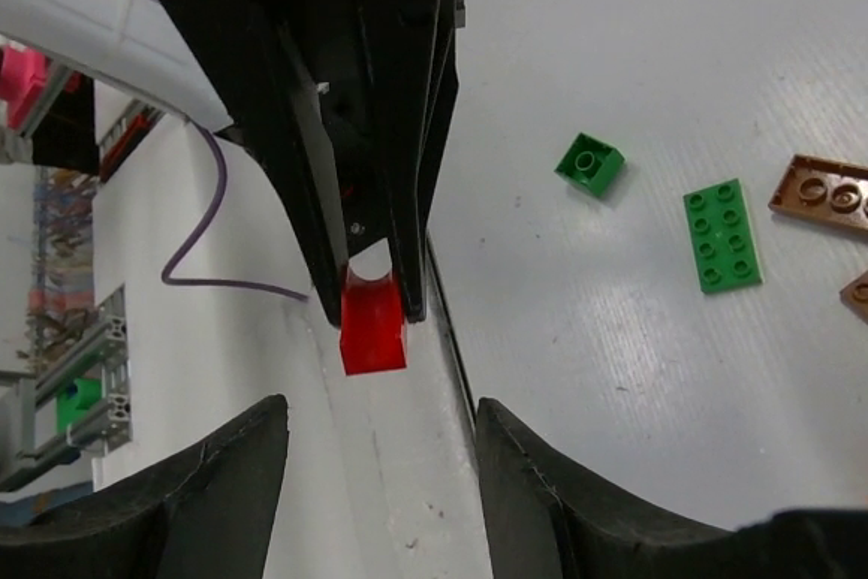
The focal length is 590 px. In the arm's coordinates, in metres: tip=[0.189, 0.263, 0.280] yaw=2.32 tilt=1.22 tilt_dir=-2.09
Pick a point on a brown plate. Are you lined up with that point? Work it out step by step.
Brown plate: at (825, 195)
Spot straight below the gripper: (685, 447)
Gap right in the picture ≈ 0.089 m
Gap up in the picture ≈ 0.133 m
Picture right, in the arm's axes = (cos(yaw), sin(yaw)) = (cos(2.32), sin(2.32)) = (-0.681, 0.732)
Picture up, in the arm's axes = (-sin(yaw), cos(yaw)) = (-0.732, -0.681)
Move = gap right × picture right + gap up × picture up = 0.089 × (-0.681, 0.732) + 0.133 × (-0.732, -0.681) = (-0.158, -0.025) m
Target = tip + move = (0.189, 0.263) + (-0.158, -0.025) = (0.031, 0.238) m
Distance to move = √((-0.158)² + (-0.025)²) = 0.160 m
Lined up (within 0.02 m)? 0.160 ≥ 0.02, so no
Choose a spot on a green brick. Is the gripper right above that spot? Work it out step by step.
Green brick: at (590, 163)
Spot straight below the gripper: (685, 447)
Gap right in the picture ≈ -0.034 m
Gap up in the picture ≈ 0.190 m
Picture right, in the arm's axes = (cos(yaw), sin(yaw)) = (cos(2.32), sin(2.32)) = (-0.681, 0.732)
Picture up, in the arm's axes = (-sin(yaw), cos(yaw)) = (-0.732, -0.681)
Move = gap right × picture right + gap up × picture up = -0.034 × (-0.681, 0.732) + 0.190 × (-0.732, -0.681) = (-0.116, -0.154) m
Target = tip + move = (0.189, 0.263) + (-0.116, -0.154) = (0.073, 0.109) m
Distance to move = √((-0.116)² + (-0.154)²) = 0.193 m
Lined up (within 0.02 m)? 0.193 ≥ 0.02, so no
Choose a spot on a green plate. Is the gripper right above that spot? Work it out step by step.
Green plate: at (722, 235)
Spot straight below the gripper: (685, 447)
Gap right in the picture ≈ 0.037 m
Gap up in the picture ≈ 0.124 m
Picture right, in the arm's axes = (cos(yaw), sin(yaw)) = (cos(2.32), sin(2.32)) = (-0.681, 0.732)
Picture up, in the arm's axes = (-sin(yaw), cos(yaw)) = (-0.732, -0.681)
Move = gap right × picture right + gap up × picture up = 0.037 × (-0.681, 0.732) + 0.124 × (-0.732, -0.681) = (-0.116, -0.057) m
Target = tip + move = (0.189, 0.263) + (-0.116, -0.057) = (0.073, 0.206) m
Distance to move = √((-0.116)² + (-0.057)²) = 0.129 m
Lined up (within 0.02 m)? 0.129 ≥ 0.02, so no
